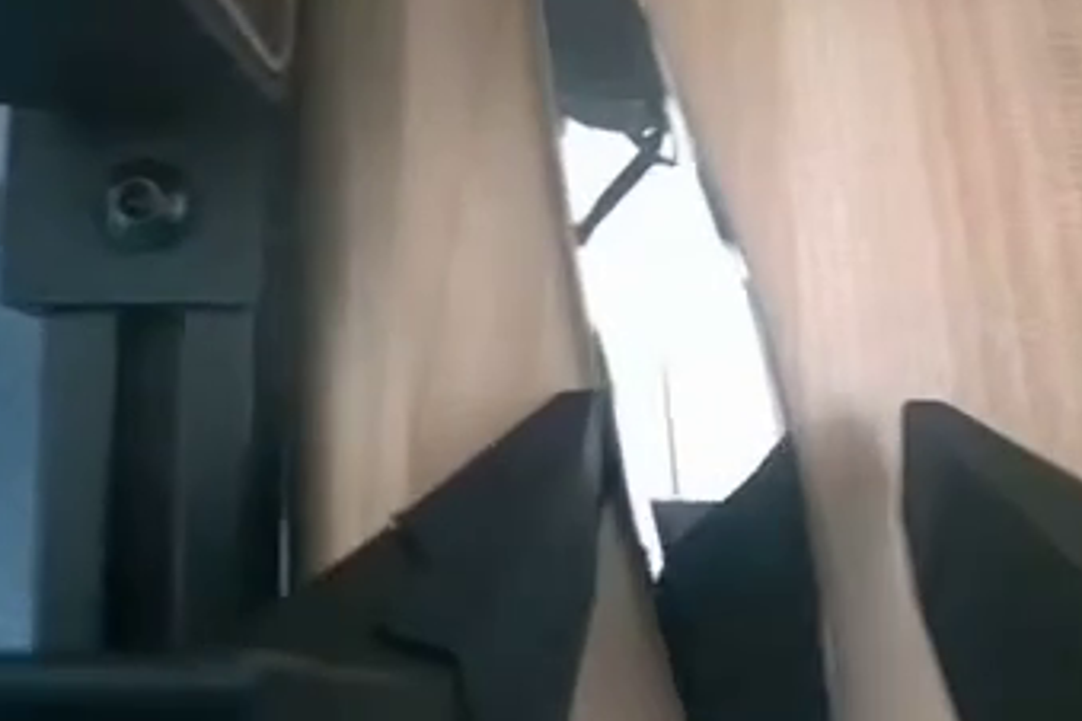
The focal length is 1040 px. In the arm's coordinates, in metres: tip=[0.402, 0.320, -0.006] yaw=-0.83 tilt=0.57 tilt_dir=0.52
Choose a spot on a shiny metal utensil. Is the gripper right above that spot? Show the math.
Shiny metal utensil: pixel (713, 480)
Where the gripper would land: (740, 479)
Offset right in the image ≈ -0.003 m
Offset up in the image ≈ 0.000 m
Image right, in the arm's axes = (cos(yaw), sin(yaw)) = (cos(-0.83), sin(-0.83)) = (0.675, -0.738)
Image up, in the arm's axes = (-sin(yaw), cos(yaw)) = (0.738, 0.675)
Move = offset right × image right + offset up × image up = -0.003 × (0.675, -0.738) + 0.000 × (0.738, 0.675) = (-0.002, 0.002) m
Goal = tip + move = (0.402, 0.320) + (-0.002, 0.002) = (0.400, 0.322) m
Distance to move = √((-0.002)² + 0.002²) = 0.003 m
Lined up (within 0.02 m)? 0.003 < 0.02, so yes
